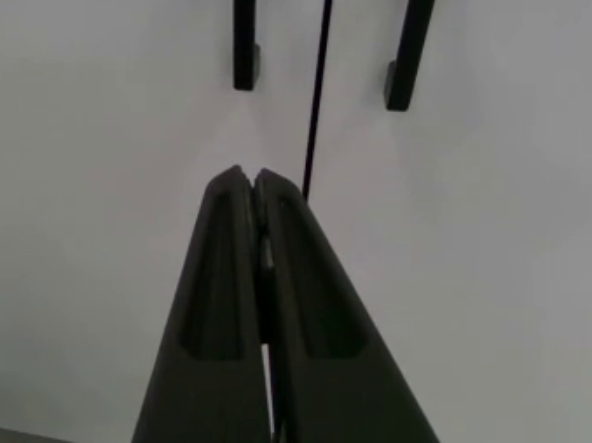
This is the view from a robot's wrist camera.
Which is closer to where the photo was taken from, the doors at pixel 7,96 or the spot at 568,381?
The doors at pixel 7,96 sit closer.

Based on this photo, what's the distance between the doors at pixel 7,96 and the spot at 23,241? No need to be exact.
They're about 5 in apart.

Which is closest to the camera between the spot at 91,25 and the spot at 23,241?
The spot at 91,25.

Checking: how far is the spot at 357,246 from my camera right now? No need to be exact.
15 in or so.

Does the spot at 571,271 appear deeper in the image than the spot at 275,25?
Yes

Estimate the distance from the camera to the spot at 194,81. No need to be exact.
Estimated at 12 in.

